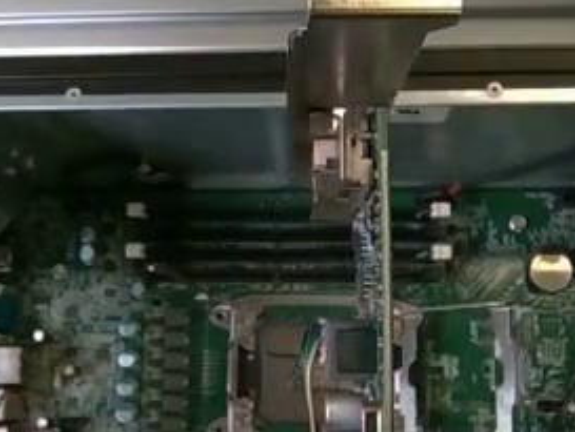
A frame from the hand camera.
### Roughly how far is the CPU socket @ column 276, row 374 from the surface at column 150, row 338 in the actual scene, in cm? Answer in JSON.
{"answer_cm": 6.5}

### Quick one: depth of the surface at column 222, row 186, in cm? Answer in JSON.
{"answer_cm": 41.7}

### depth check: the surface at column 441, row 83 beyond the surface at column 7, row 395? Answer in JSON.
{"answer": false}

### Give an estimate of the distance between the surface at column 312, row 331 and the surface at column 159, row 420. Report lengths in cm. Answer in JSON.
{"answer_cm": 8.7}

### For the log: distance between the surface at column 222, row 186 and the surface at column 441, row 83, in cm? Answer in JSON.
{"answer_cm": 16.9}

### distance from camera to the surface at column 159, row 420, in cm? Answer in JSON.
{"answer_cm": 39.8}

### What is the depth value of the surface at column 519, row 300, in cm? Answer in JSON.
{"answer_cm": 40.4}

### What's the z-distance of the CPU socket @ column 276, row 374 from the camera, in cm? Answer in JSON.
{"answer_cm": 39.9}

